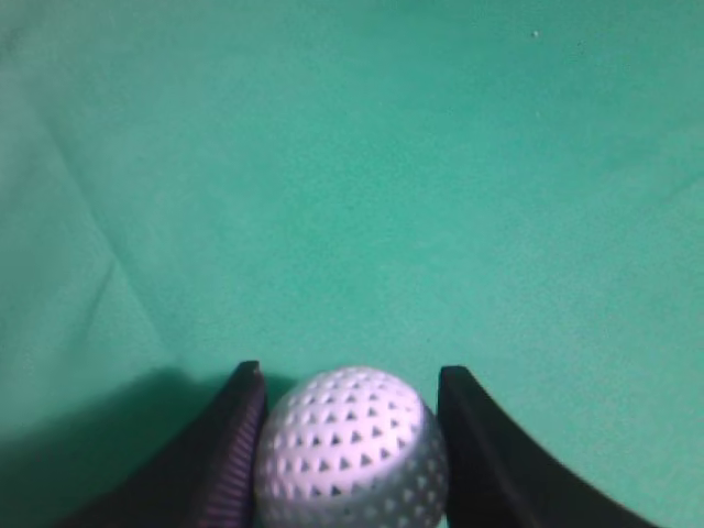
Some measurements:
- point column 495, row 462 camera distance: 79 millimetres
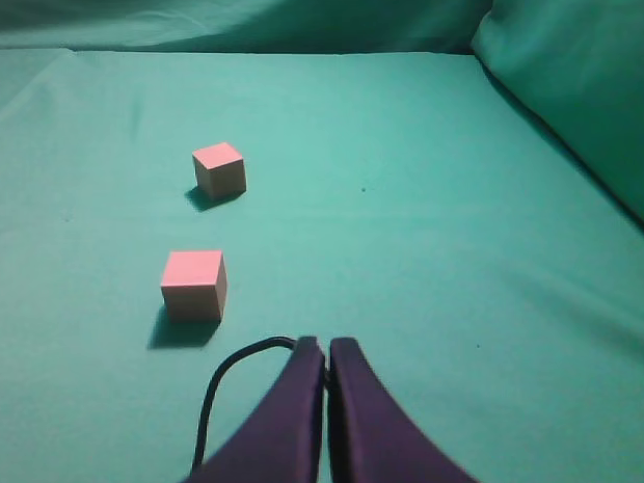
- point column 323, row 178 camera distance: 409 millimetres
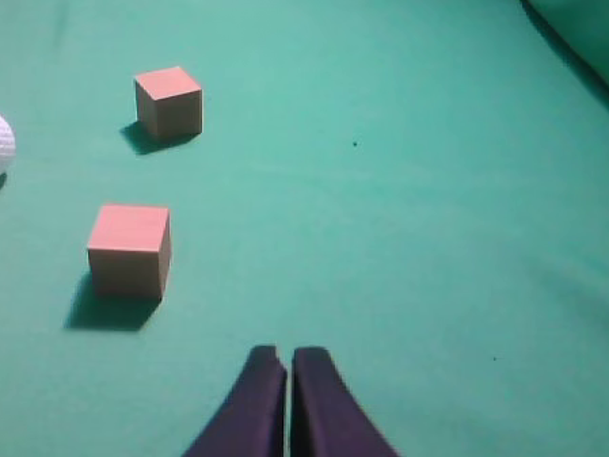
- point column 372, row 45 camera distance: 493 millimetres
